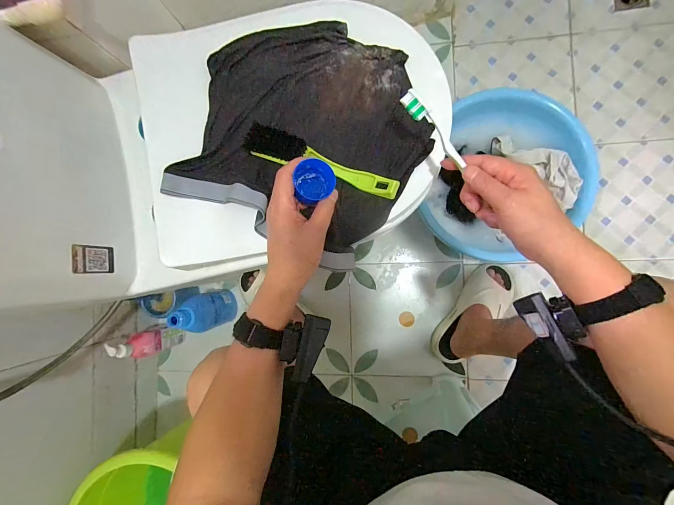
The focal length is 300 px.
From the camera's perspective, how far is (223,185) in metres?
0.408

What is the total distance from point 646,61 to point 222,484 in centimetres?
119.5

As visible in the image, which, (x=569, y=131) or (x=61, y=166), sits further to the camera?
(x=569, y=131)

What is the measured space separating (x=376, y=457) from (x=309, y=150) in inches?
18.33

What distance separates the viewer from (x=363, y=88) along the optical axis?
0.400 m

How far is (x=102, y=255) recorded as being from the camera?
16.56 inches

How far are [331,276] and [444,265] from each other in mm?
304

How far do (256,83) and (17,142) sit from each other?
13.57 inches

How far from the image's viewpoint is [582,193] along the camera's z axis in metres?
0.646

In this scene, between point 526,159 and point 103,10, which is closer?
point 103,10

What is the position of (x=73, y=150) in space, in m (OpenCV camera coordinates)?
(-0.448, -0.175, 0.514)

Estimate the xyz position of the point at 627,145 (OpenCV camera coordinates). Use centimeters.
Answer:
(72.2, -26.8, 74.3)

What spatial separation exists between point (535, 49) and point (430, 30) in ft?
0.901

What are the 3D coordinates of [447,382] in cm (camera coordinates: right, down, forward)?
(28.5, 33.3, 77.3)

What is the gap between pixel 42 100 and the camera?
1.437ft

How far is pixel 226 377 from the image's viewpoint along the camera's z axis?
314 mm

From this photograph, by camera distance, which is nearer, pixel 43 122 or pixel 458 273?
pixel 43 122

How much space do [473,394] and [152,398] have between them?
875mm

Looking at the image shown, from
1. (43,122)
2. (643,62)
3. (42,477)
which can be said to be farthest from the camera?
(643,62)

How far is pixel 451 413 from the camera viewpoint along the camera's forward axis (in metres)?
0.638

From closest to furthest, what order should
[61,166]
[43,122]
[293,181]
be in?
[293,181] < [43,122] < [61,166]

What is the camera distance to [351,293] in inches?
32.48

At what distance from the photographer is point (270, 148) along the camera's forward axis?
0.409 metres
